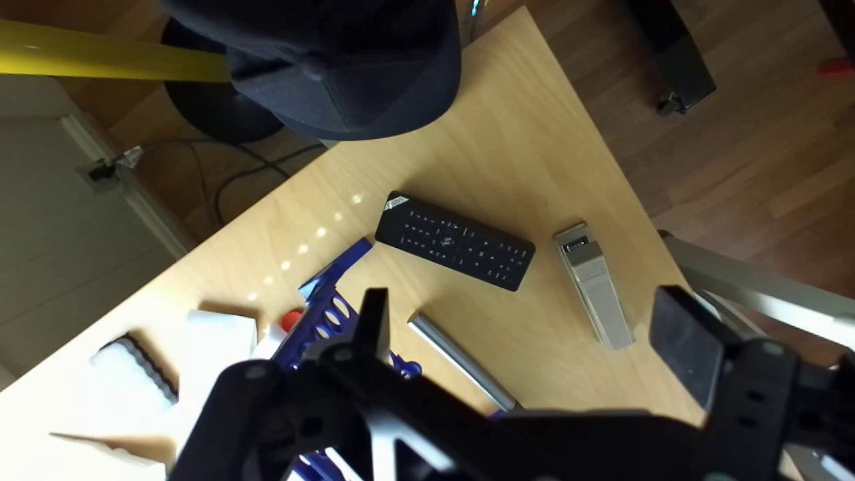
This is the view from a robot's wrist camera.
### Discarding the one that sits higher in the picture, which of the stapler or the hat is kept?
The stapler

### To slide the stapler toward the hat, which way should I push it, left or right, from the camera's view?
Left

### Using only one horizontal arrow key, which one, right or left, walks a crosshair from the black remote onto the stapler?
Right

